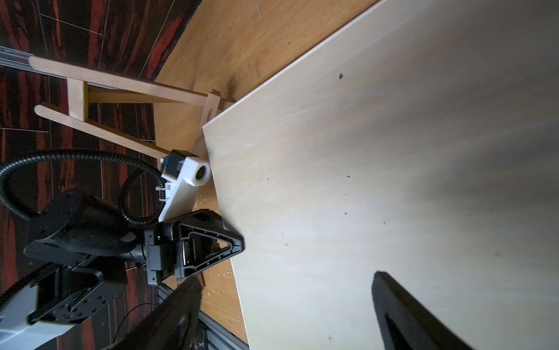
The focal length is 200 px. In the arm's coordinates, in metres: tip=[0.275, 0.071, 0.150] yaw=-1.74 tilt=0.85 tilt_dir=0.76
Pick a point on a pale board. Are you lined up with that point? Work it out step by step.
Pale board: pixel (393, 168)
Spot straight below the gripper: (370, 235)
Offset right in the picture: about 0.018 m
Offset up in the picture: about 0.056 m
Picture right, in the arm's axes = (cos(yaw), sin(yaw)) = (cos(-1.74), sin(-1.74)) = (-0.168, -0.986)
Picture up, in the arm's axes = (-sin(yaw), cos(yaw)) = (0.986, -0.168)
Move = offset right * picture right + offset up * picture up = 0.018 * (-0.168, -0.986) + 0.056 * (0.986, -0.168) = (0.052, -0.027) m
Goal = tip + move = (0.275, 0.071) + (0.052, -0.027) = (0.327, 0.044) m
Distance to move = sqrt(0.052^2 + (-0.027)^2) = 0.059 m
Lined up (within 0.02 m)? 0.059 >= 0.02, so no
